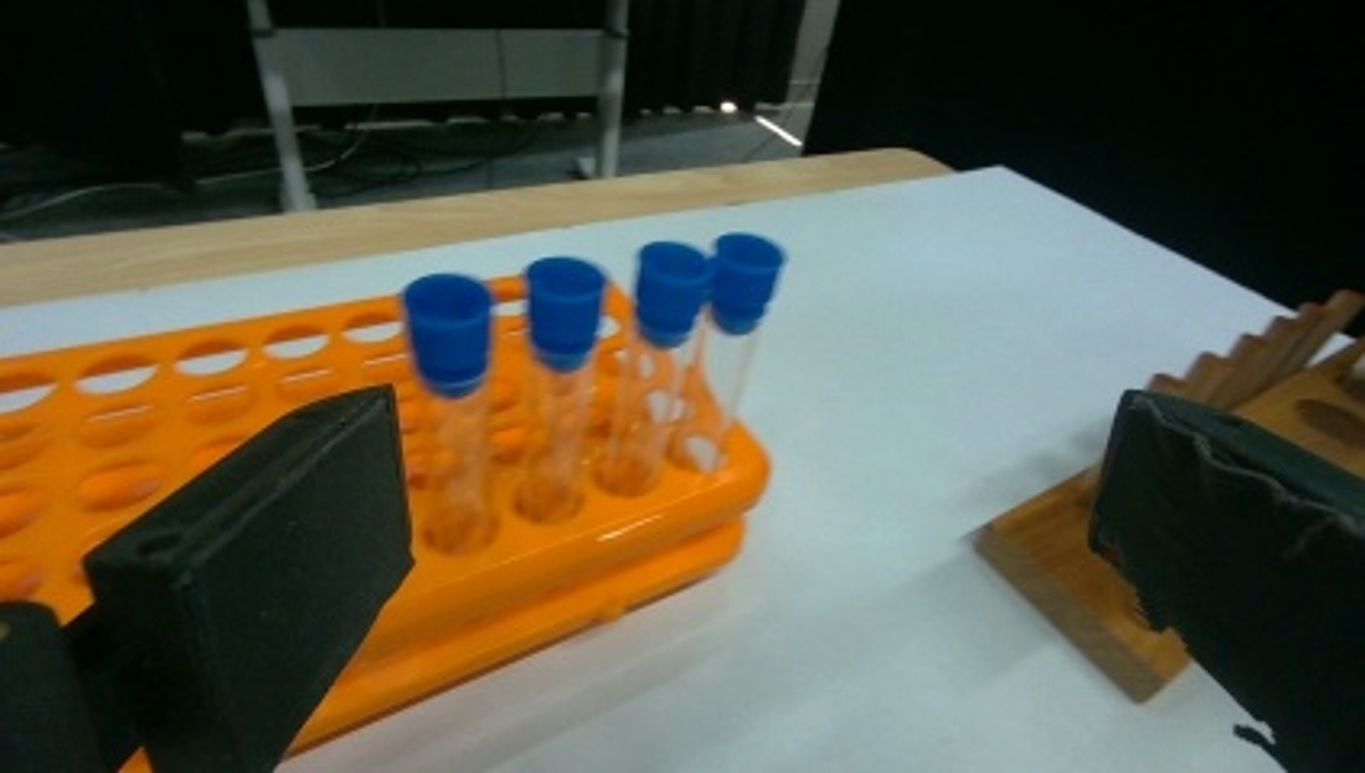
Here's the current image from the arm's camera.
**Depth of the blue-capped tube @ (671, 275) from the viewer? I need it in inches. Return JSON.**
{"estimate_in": 5.7}

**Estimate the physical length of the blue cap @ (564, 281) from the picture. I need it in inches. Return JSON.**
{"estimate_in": 0.9}

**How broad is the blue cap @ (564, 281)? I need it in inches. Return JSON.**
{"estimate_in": 0.5}

